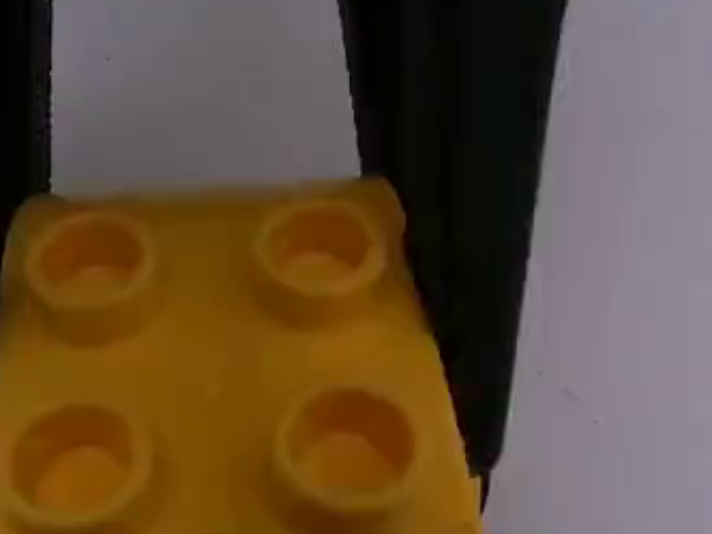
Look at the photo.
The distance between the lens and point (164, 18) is 0.197 metres.
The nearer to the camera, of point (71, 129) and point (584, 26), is point (71, 129).
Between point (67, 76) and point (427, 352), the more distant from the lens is point (67, 76).
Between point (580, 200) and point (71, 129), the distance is 0.100 metres.
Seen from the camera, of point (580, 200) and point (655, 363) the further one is point (580, 200).
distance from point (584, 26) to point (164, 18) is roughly 0.097 metres
